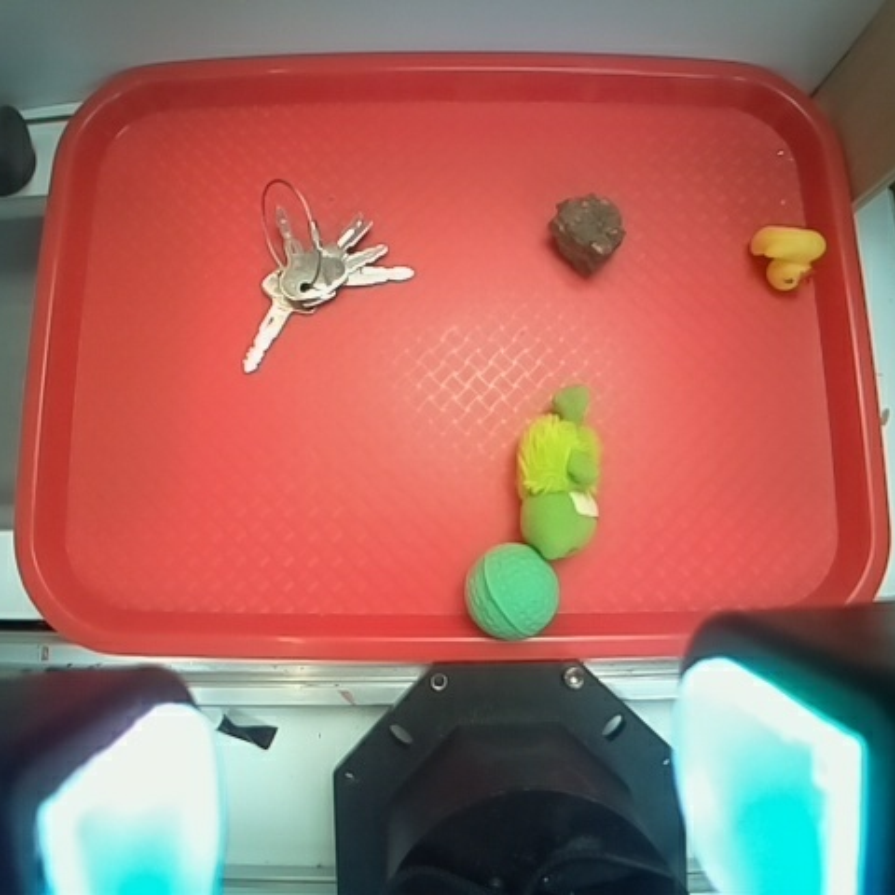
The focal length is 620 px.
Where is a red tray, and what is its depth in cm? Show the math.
Location: (301, 508)
Edge pixels: (32, 357), (869, 357)
Apparent size = 869 − 32 = 837 px
Real size ≈ 39.8 cm
Distance from the camera = focal length × real size / apparent size = 620 × 39.8 / 837 = 29.5 cm
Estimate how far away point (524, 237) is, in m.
0.31
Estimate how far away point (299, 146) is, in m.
0.31
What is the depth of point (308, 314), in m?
0.30
